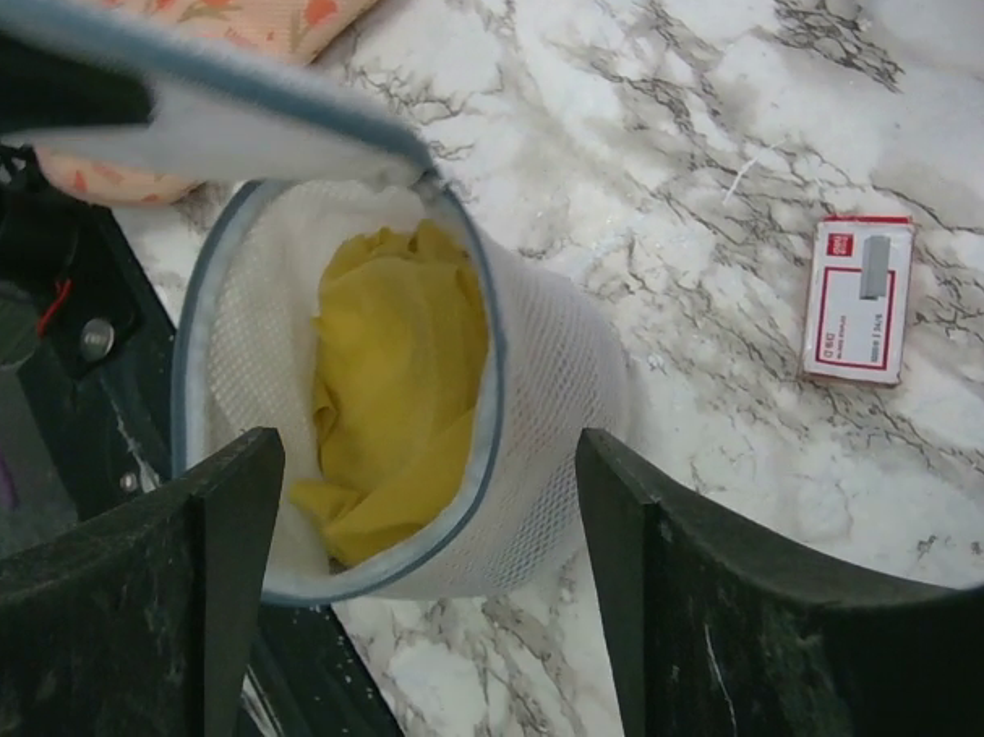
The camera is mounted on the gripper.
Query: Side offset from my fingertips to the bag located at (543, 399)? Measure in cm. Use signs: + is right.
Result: 3.6
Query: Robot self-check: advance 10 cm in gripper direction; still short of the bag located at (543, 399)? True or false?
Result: false
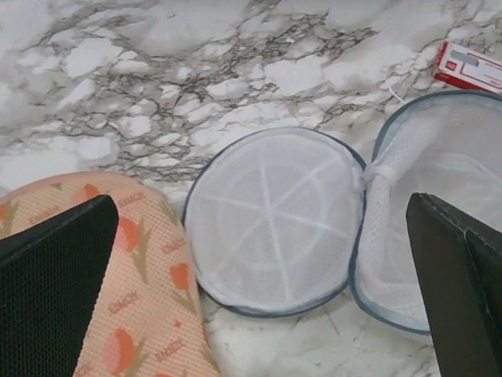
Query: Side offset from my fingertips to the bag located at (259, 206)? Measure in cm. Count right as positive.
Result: -1.2
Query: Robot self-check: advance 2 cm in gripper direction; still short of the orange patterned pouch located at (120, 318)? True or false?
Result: true
